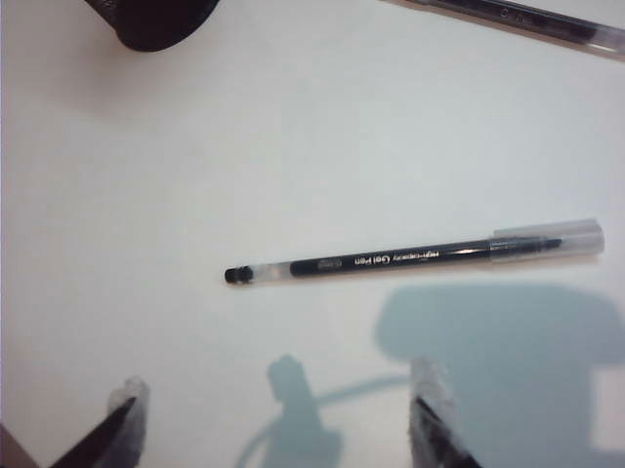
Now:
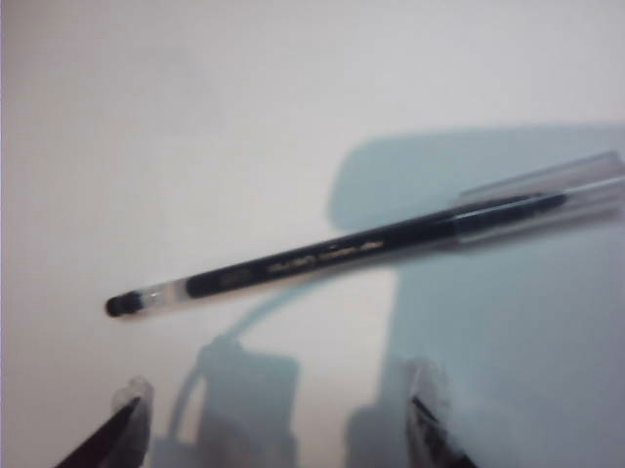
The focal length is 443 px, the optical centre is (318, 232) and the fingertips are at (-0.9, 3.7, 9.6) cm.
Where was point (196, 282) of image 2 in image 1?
[298, 265]
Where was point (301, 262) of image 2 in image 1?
[379, 260]
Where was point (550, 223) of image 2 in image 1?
[551, 257]
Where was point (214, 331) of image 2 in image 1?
[304, 303]
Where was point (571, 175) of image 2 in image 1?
[567, 229]
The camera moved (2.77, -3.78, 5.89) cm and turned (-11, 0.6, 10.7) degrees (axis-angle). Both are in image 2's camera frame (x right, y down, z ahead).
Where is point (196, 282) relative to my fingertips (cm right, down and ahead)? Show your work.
In image 1: (298, 265)
Lens distortion: small
Corrected for the turn = (298, 265) rotated by (11, -0.6, -10.7) degrees = (292, 184)
Disparity in y = 184 - 282 = -98 px
Pixels from centre = 184 - 232 = -48 px
Depth = (focal length × move down - pixels from centre × move ahead) / disparity = (443 × (-3.78) - (-48) × 5.89) / (-98) = (-1674.54 - (-282.72)) / (-98) = -1391.82 / (-98) = 14.2 cm
Right of the camera = (x - centre x) × depth / focal length = (196 - 318) × 14.2 / 443 = -3.9 cm
Down from the camera = (y - centre y) × depth / focal length = (282 - 232) × 14.2 / 443 = 1.6 cm
Offset = (right, down, depth) - fingertips = (-3.9, 1.6, 14.2) - (-0.9, 3.7, 9.6) = (-3.0, -2.1, 4.6) cm
Would closing now pinch that exact spot? no
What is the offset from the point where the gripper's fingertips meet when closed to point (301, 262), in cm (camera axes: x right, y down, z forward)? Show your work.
In image 1: (379, 260)
Lens distortion: small
Corrected for the turn = (379, 260) rotated by (11, -0.6, -10.7) degrees = (371, 164)
Disparity in y = 164 - 262 = -98 px
Pixels from centre = 164 - 232 = -68 px
Depth = (focal length × move down - pixels from centre × move ahead) / disparity = (443 × (-3.78) - (-68) × 5.89) / (-98) = (-1674.54 - (-400.52)) / (-98) = -1274.02 / (-98) = 13.0 cm
Right of the camera = (x - centre x) × depth / focal length = (301 - 318) × 13.0 / 443 = -0.5 cm
Down from the camera = (y - centre y) × depth / focal length = (262 - 232) × 13.0 / 443 = 0.9 cm
Offset = (right, down, depth) - fingertips = (-0.5, 0.9, 13.0) - (-0.9, 3.7, 9.6) = (0.4, -2.8, 3.4) cm
Would closing now pinch that exact spot? no
